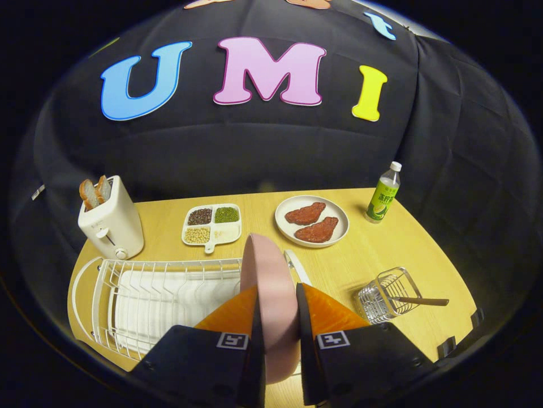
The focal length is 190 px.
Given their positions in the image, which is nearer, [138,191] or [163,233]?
[163,233]

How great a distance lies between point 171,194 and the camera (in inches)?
22.58

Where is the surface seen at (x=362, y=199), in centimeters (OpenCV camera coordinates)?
(32.4, -2.0, 60.9)

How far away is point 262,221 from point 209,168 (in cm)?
26.6

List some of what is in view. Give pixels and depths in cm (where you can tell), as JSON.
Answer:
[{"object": "brown wooden spoon", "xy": [422, 301]}, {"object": "white wire dish rack", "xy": [154, 295]}, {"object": "white plate", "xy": [312, 221], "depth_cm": 47.7}, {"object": "white toaster", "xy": [112, 224]}, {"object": "small wire basket", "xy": [388, 295]}, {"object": "wooden table", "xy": [369, 255], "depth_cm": 39.8}]

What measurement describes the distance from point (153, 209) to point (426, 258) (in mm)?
831

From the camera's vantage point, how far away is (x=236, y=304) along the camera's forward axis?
104 millimetres

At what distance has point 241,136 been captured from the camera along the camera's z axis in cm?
52.6

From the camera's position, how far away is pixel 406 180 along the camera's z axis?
0.789 metres

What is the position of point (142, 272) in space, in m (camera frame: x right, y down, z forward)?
(-0.280, 0.163, 0.299)

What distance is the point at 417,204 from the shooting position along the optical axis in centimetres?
75.7

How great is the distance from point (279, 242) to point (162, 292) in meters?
0.293

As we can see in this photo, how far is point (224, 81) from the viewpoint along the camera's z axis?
39.5cm

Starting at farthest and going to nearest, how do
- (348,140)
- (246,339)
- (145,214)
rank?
(348,140) → (145,214) → (246,339)

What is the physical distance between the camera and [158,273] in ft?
1.012

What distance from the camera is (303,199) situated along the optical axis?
548 millimetres

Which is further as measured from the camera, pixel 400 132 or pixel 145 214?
pixel 400 132

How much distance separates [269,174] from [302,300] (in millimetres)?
563
